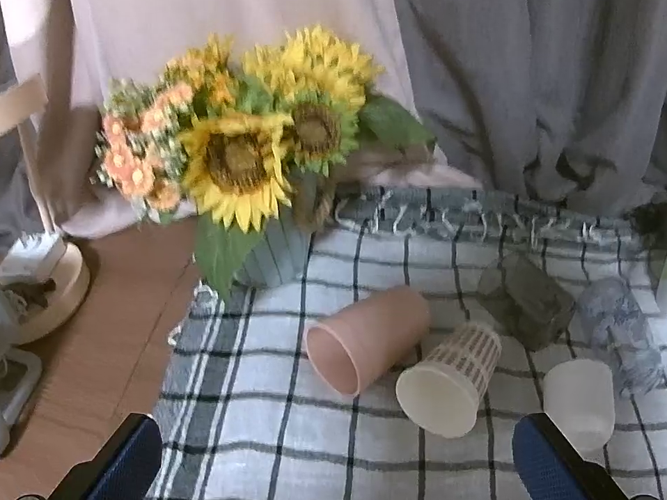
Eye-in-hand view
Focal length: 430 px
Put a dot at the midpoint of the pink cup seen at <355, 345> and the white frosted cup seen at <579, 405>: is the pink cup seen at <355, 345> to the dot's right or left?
left
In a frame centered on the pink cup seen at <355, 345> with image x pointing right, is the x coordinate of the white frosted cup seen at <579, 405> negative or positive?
positive
